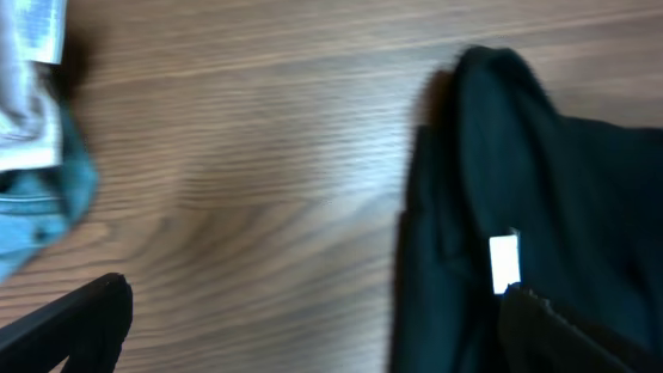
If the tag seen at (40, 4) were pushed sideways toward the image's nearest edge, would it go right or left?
left
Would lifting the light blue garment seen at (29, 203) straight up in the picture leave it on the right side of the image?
no
